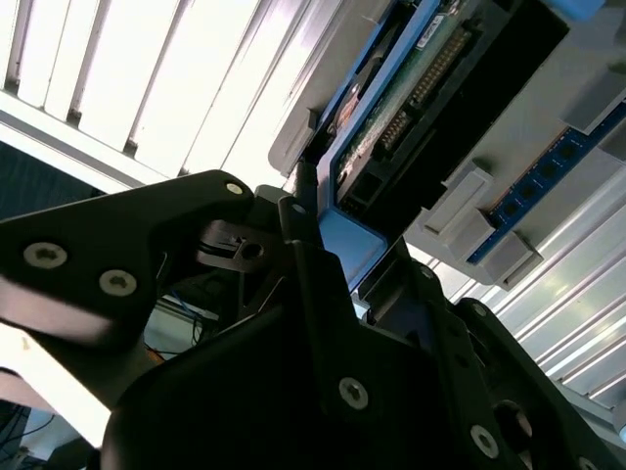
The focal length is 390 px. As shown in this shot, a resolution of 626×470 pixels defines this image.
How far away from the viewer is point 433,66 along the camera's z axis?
98mm

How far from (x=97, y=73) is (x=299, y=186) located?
0.192 meters

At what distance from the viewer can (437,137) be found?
0.341 ft

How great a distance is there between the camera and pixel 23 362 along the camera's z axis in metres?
0.067

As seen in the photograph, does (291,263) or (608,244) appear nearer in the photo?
(291,263)

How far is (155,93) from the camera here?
24.9 centimetres

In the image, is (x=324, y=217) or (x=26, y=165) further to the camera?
(x=26, y=165)

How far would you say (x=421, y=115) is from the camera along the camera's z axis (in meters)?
0.102

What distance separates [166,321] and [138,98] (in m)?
1.155

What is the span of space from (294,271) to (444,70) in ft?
0.206

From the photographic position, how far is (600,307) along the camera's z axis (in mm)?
326

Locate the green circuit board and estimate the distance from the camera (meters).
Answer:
[405, 73], 0.112 meters

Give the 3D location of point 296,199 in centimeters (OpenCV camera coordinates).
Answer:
(-0.5, -1.0, 12.2)

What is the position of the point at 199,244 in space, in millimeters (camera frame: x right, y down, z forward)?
(-31, 3, 105)

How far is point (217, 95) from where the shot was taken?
248 millimetres

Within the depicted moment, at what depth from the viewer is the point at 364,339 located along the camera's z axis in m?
0.080

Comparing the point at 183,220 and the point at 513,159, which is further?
the point at 513,159

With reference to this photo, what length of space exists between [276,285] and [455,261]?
0.775 feet
